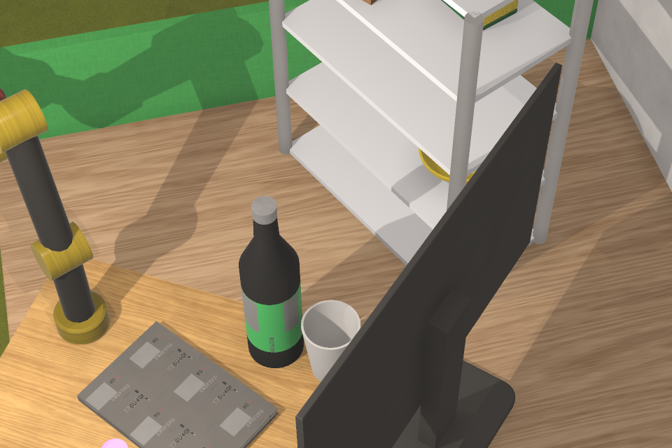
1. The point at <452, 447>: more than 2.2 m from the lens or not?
No.
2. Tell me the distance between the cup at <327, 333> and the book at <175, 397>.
Approx. 0.22 m.
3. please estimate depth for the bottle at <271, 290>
Approx. 1.56 m.
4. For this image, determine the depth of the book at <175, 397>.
Approx. 1.67 m.
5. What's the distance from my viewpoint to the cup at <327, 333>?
Approx. 1.69 m.
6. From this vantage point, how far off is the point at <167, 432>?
Approx. 1.63 m.
